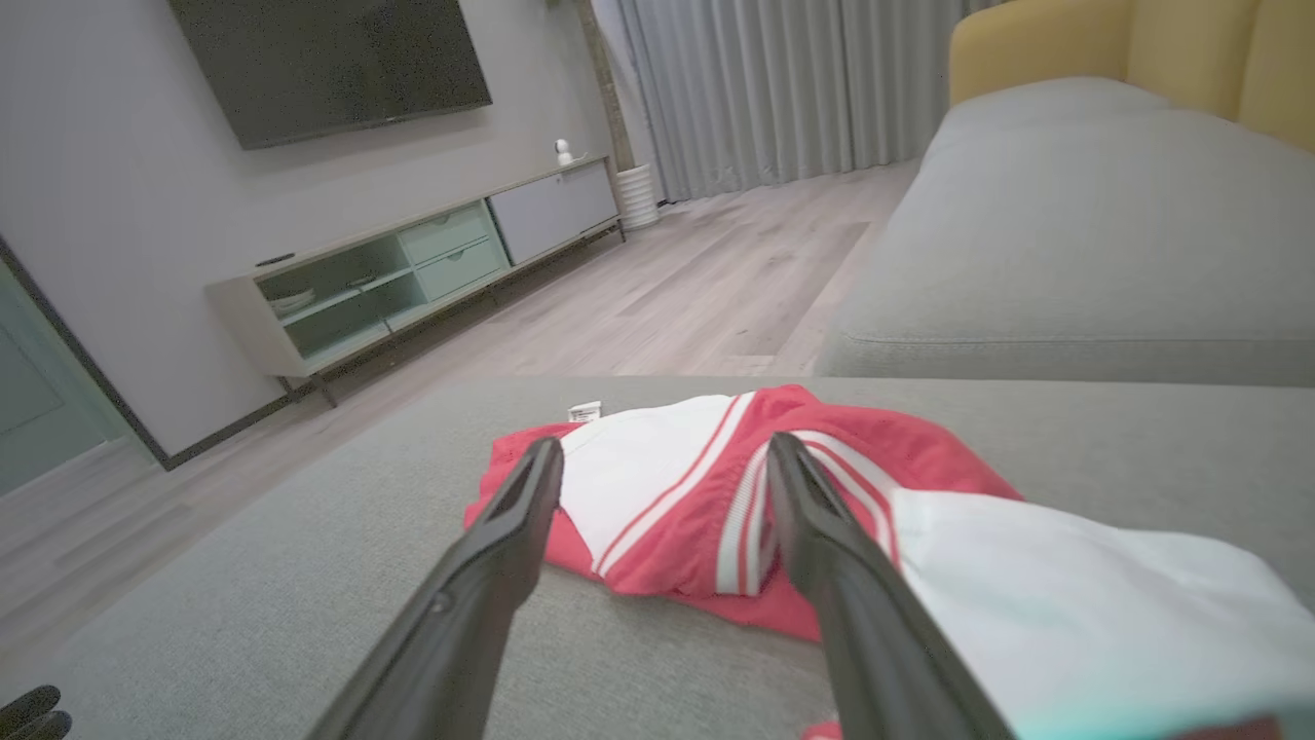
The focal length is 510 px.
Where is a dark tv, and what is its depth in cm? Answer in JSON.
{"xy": [330, 61], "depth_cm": 190.5}
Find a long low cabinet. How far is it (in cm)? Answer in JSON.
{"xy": [410, 266], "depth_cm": 197.7}
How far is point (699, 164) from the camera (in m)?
3.726
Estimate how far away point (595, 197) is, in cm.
280.2
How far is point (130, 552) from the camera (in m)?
1.252
